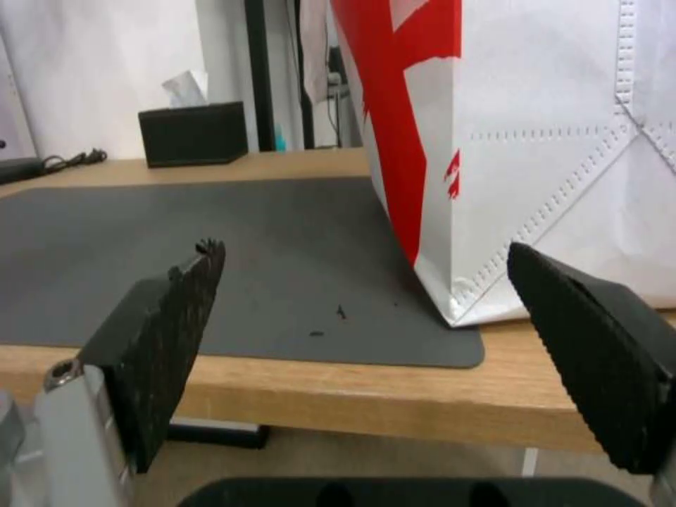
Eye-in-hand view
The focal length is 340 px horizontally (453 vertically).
Say the depth of the point at x=277, y=381. Answer in m. Maybe 0.228 metres.
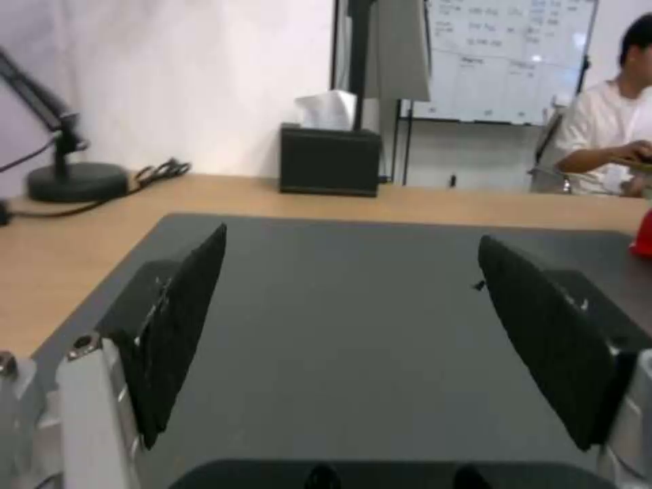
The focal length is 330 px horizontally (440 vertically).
Say the depth of the point at x=451, y=128. Answer in m. Maybe 3.029 metres.
